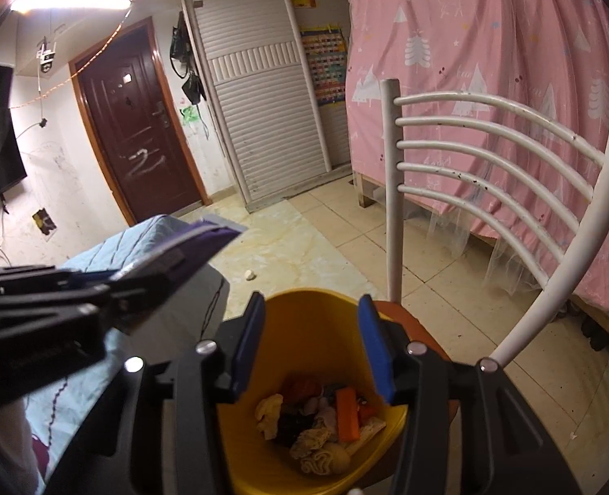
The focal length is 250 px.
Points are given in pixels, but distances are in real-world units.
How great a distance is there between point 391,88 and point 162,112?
229.8 cm

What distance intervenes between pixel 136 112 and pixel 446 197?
2520mm

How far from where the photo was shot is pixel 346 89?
1.249 metres

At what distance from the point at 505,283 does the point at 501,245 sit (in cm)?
16.2

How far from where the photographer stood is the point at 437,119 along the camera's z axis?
0.270m

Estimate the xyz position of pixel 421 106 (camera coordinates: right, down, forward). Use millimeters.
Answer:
(510, -616, 887)

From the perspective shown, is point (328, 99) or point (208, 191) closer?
point (328, 99)

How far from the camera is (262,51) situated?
4.486ft

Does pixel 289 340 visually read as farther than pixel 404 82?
No

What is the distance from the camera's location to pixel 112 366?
0.124 metres

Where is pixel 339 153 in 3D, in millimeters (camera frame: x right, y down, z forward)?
(302, -817, 2060)

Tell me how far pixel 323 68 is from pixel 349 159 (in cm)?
84.7

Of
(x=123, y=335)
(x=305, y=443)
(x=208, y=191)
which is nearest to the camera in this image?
(x=123, y=335)

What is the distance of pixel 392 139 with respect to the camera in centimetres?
34.8

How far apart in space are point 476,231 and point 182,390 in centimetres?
103.8

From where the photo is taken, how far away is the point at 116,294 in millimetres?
87

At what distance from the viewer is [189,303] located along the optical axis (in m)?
0.288

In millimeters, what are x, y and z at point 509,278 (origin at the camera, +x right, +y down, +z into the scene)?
(768, 125, 711)

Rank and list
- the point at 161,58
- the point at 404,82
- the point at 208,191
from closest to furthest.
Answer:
the point at 404,82, the point at 161,58, the point at 208,191

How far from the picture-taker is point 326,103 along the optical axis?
5.884ft

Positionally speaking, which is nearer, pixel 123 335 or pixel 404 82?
pixel 123 335

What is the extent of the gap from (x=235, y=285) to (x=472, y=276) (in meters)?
1.211

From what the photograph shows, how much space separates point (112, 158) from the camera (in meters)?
1.779
